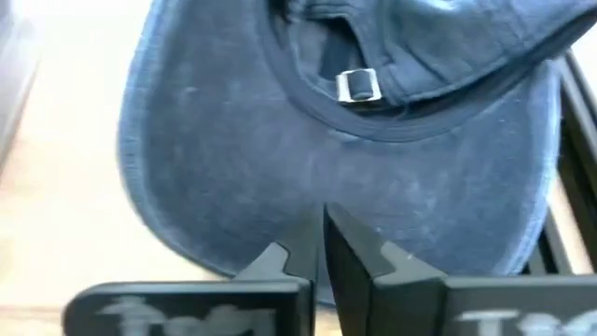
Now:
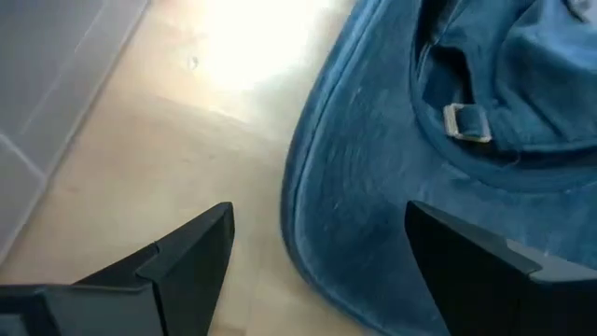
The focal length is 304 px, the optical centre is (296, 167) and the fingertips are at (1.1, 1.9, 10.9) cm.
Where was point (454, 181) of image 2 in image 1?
[344, 144]
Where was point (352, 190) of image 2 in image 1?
[224, 177]
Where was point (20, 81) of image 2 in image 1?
out of view
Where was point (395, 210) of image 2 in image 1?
[283, 185]
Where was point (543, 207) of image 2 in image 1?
[432, 149]
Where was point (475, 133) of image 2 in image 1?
[365, 94]
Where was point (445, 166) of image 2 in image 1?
[332, 133]
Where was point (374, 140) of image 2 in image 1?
[238, 128]
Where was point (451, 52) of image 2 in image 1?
[339, 21]
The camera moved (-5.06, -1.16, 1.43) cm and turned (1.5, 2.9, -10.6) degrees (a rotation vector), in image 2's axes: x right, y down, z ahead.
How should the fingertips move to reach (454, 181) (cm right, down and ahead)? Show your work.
Same point in image 1: (344, 144)
Lens distortion: small
Without the rotation = (344, 144) rotated by (-1.5, -2.9, 10.6) degrees = (331, 160)
Parallax in x = 331 - 454 = -123 px
Pixels from centre = 331 - 296 = 35 px
Depth = (focal length · move right - pixels from centre · move ahead) / parallax = (304 · (-5.06) - 35 · 1.43) / (-123) = (-1538.24 - 50.05) / (-123) = -1588.29 / (-123) = 12.9 cm
Right of the camera = (x - centre x) · depth / focal length = (454 - 296) · 12.9 / 304 = 6.7 cm
Down from the camera = (y - centre y) · depth / focal length = (181 - 167) · 12.9 / 304 = 0.6 cm
Offset = (right, down, depth) - fingertips = (6.7, 0.6, 12.9) - (1.1, 1.9, 10.9) = (5.6, -1.3, 2.0) cm
Between the fingers? no
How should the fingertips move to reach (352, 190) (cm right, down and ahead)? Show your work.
Same point in image 1: (224, 177)
Lens distortion: small
Without the rotation = (224, 177) rotated by (-1.5, -2.9, 10.6) degrees = (206, 170)
Parallax in x = 206 - 352 = -146 px
Pixels from centre = 206 - 296 = -90 px
Depth = (focal length · move right - pixels from centre · move ahead) / parallax = (304 · (-5.06) - (-90) · 1.43) / (-146) = (-1538.24 - (-128.7)) / (-146) = -1409.54 / (-146) = 9.7 cm
Right of the camera = (x - centre x) · depth / focal length = (352 - 296) · 9.7 / 304 = 1.8 cm
Down from the camera = (y - centre y) · depth / focal length = (190 - 167) · 9.7 / 304 = 0.7 cm
Offset = (right, down, depth) - fingertips = (1.8, 0.7, 9.7) - (1.1, 1.9, 10.9) = (0.7, -1.2, -1.2) cm
Between the fingers? maybe
